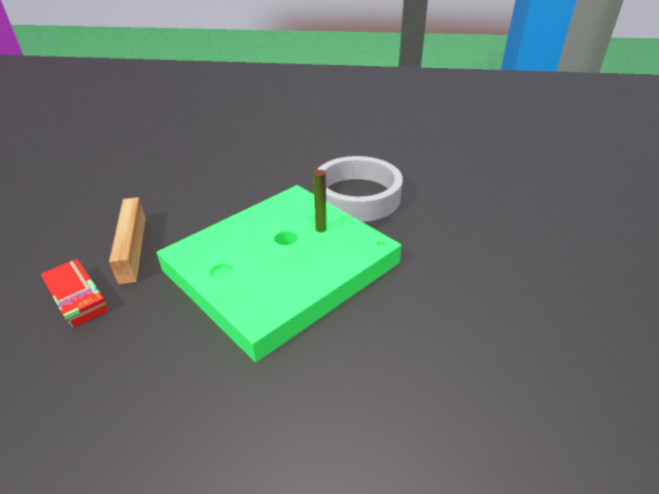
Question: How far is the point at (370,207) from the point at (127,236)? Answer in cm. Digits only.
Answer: 22

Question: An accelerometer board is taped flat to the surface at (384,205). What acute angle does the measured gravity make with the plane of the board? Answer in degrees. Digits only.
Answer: 0

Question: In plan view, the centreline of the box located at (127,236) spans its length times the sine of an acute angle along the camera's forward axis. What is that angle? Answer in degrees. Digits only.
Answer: 77

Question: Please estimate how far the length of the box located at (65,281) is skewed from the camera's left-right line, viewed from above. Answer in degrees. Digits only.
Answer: 50

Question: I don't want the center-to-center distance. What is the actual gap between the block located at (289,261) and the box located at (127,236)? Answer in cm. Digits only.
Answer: 2

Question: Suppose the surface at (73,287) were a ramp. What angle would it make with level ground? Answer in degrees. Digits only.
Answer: 0

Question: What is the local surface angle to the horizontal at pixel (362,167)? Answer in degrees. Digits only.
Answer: 90

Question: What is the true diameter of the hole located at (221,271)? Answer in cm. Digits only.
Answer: 2

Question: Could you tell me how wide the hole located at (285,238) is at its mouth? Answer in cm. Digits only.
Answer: 2

